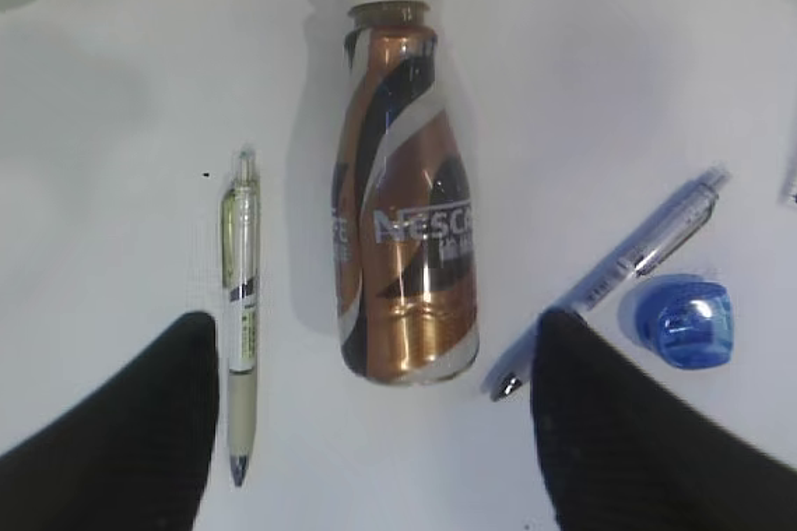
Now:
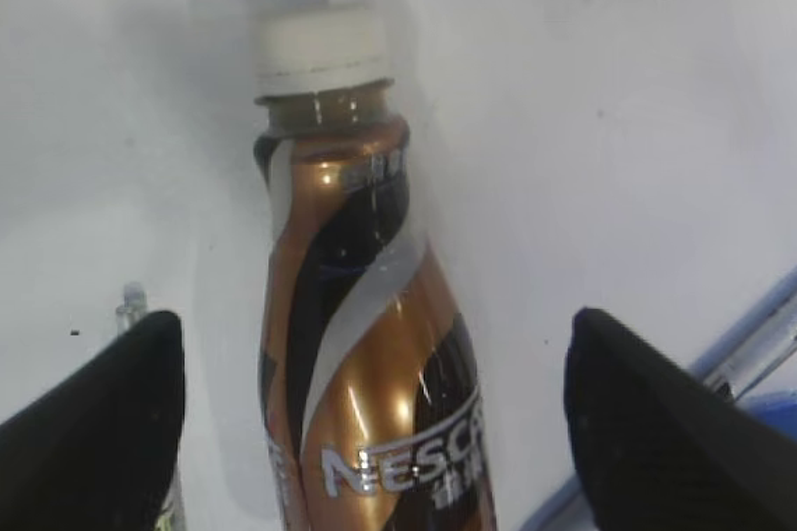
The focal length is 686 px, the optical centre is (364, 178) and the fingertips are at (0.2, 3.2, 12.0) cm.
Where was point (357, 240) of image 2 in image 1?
[404, 87]
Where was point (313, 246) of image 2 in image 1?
[379, 89]
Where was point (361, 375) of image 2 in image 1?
[400, 166]
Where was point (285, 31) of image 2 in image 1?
out of view
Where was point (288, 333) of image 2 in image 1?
[358, 142]
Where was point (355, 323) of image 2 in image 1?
[400, 135]
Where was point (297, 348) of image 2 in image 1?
[363, 150]
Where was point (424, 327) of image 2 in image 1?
[439, 147]
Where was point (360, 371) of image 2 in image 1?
[400, 164]
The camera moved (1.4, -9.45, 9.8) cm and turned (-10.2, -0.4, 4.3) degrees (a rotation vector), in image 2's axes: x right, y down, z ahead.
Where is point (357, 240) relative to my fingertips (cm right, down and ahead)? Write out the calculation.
Match in image 1: (404, 87)
Lens distortion: small
With the camera's turn undone = (404, 87) rotated by (10.2, 0.4, -4.3) degrees = (399, -45)
Parallax in y = -45 - 240 = -285 px
Pixels from centre = -45 - 178 = -223 px
Depth = (focal length * move down - pixels from centre * move ahead) / parallax = (686 * (-9.45) - (-223) * 9.8) / (-285) = (-6482.7 - (-2185.4)) / (-285) = -4297.3 / (-285) = 15.1 cm
Right of the camera = (x - centre x) * depth / focal length = (357 - 364) * 15.1 / 686 = -0.2 cm
Down from the camera = (y - centre y) * depth / focal length = (240 - 178) * 15.1 / 686 = 1.4 cm
From the fingertips = (right, down, depth) - fingertips = (-0.2, 1.4, 15.1) - (0.2, 3.2, 12.0) = (-0.4, -1.8, 3.1) cm
Between the fingers? no
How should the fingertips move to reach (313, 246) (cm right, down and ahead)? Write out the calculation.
Match in image 1: (379, 89)
Lens distortion: small
With the camera's turn undone = (379, 89) rotated by (10.2, 0.4, -4.3) degrees = (373, -41)
Parallax in y = -41 - 246 = -287 px
Pixels from centre = -41 - 178 = -219 px
Depth = (focal length * move down - pixels from centre * move ahead) / parallax = (686 * (-9.45) - (-219) * 9.8) / (-287) = (-6482.7 - (-2146.2)) / (-287) = -4336.5 / (-287) = 15.1 cm
Right of the camera = (x - centre x) * depth / focal length = (313 - 364) * 15.1 / 686 = -1.1 cm
Down from the camera = (y - centre y) * depth / focal length = (246 - 178) * 15.1 / 686 = 1.5 cm
From the fingertips = (right, down, depth) - fingertips = (-1.1, 1.5, 15.1) - (0.2, 3.2, 12.0) = (-1.3, -1.7, 3.1) cm
Between the fingers? no
